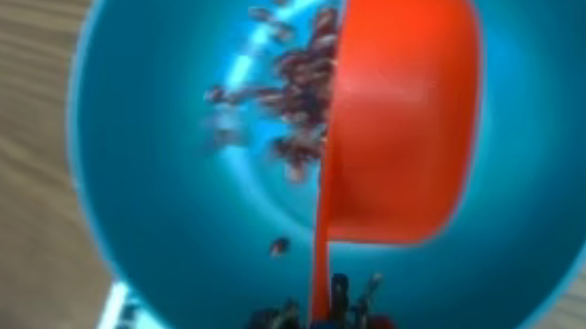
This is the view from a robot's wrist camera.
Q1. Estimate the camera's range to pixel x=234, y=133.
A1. 276 millimetres

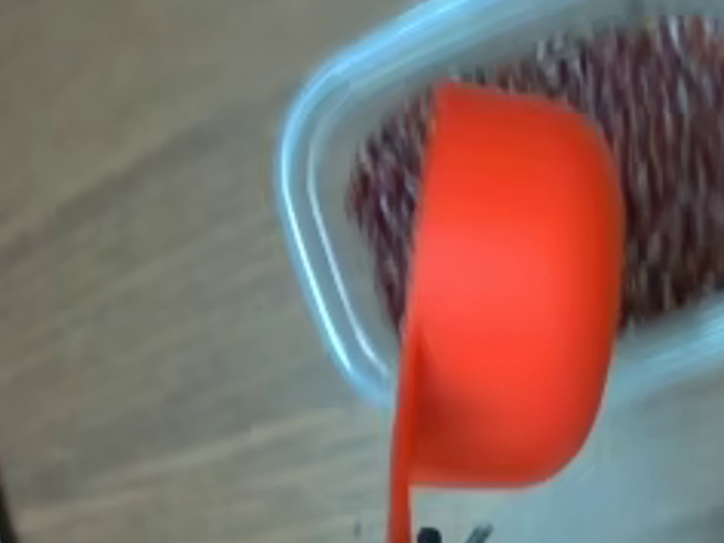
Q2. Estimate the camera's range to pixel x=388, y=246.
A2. 316 millimetres

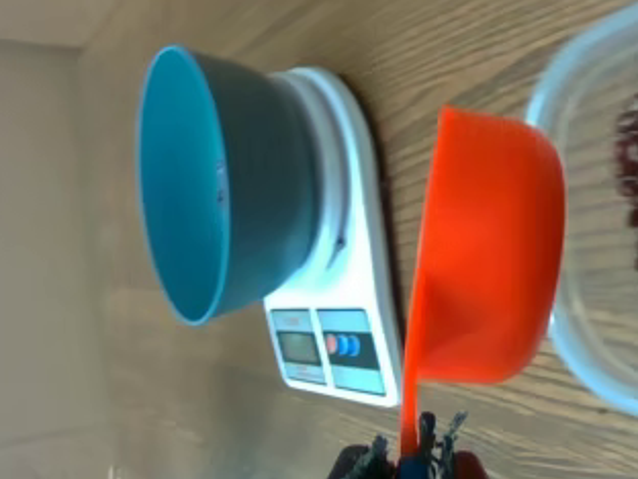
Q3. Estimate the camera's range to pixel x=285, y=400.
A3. 559 millimetres

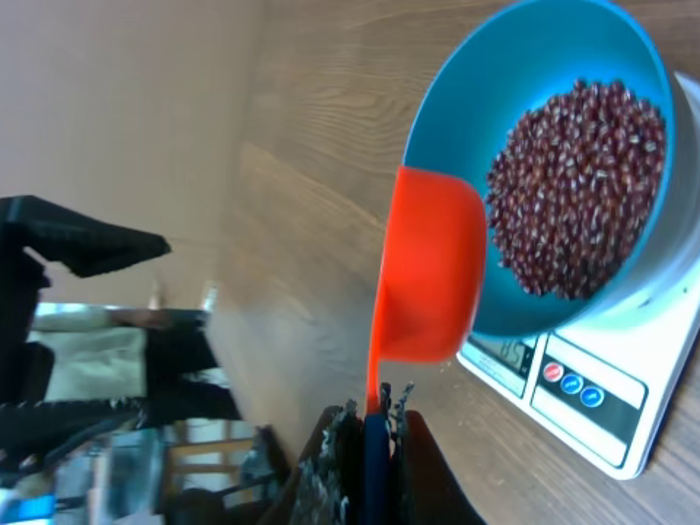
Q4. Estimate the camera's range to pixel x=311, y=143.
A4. 673 millimetres

